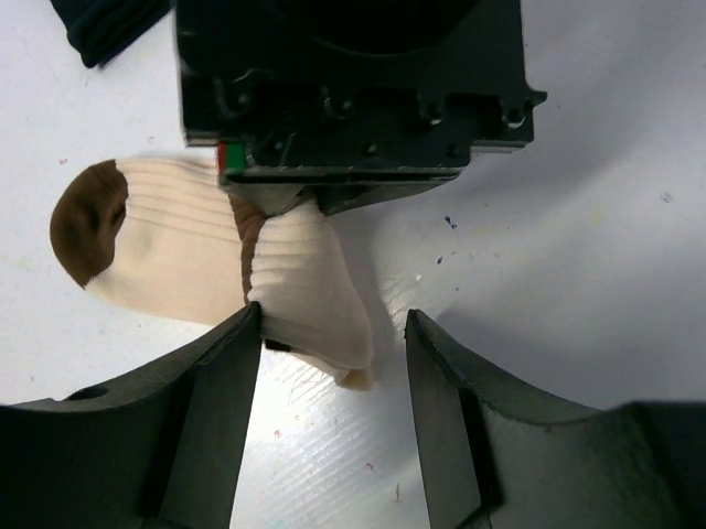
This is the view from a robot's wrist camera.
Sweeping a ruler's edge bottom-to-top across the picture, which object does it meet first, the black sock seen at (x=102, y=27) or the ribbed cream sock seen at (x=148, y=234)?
the ribbed cream sock
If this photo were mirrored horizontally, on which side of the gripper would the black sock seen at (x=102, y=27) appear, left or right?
right
